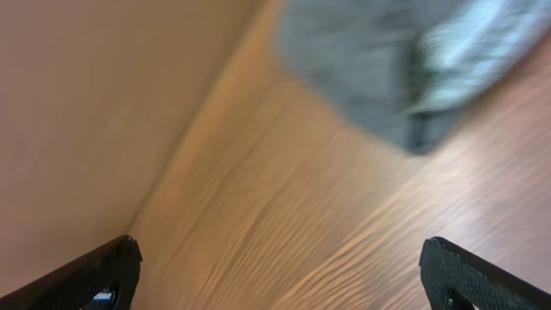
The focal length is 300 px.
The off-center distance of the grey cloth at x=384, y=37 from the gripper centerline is 0.091 m right.
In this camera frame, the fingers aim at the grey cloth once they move up.
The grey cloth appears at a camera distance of 0.264 m.
